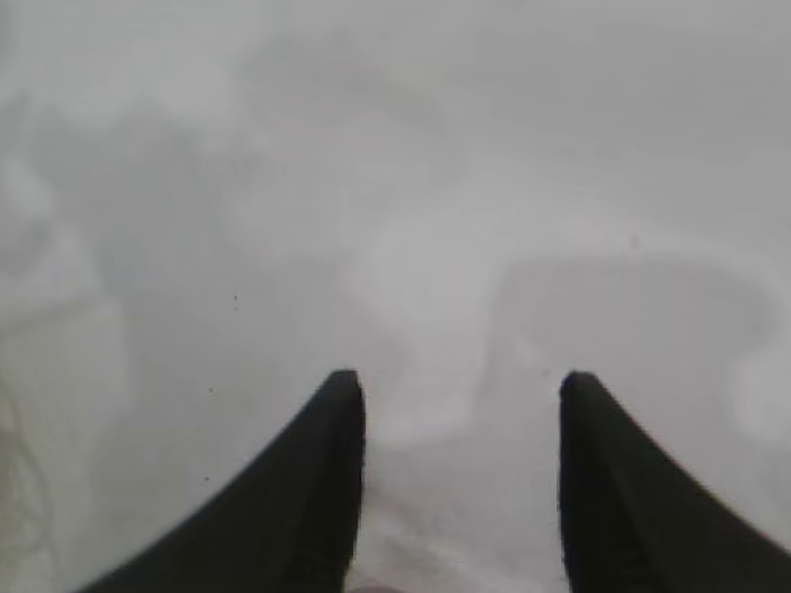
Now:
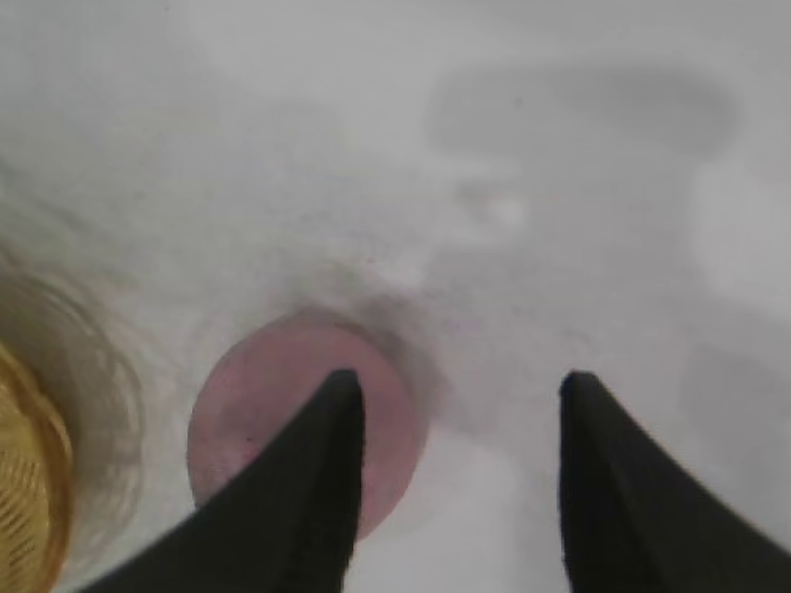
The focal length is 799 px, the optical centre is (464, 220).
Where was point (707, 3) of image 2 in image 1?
[719, 283]
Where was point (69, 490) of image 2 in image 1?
out of view
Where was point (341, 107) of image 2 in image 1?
[399, 390]
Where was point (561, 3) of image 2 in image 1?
[590, 288]
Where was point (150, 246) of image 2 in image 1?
hidden
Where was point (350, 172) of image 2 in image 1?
[410, 452]
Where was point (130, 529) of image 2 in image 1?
out of view
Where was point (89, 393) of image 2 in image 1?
out of view
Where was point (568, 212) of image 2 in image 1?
hidden
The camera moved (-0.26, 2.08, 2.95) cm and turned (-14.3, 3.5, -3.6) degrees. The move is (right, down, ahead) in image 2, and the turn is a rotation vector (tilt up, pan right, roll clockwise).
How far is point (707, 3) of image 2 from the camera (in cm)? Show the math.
Same point in image 1: (719, 283)
Lens distortion: small
With the camera's turn undone = (719, 283) rotated by (14.3, -3.5, 3.6) degrees = (670, 97)
Shift in y = 97 − 3 = 94 px
Pixels from centre = 97 − 220 = -123 px
Depth = (focal length × move down − pixels from centre × move ahead) ÷ shift = (799 × 2.08 − (-123) × 2.95) ÷ 94 = (1661.92 − (-362.85)) ÷ 94 = 2024.77 ÷ 94 = 21.5 cm
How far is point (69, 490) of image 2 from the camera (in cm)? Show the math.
Same point in image 1: out of view, so can't triangulate
Depth ≈ 22.4 cm
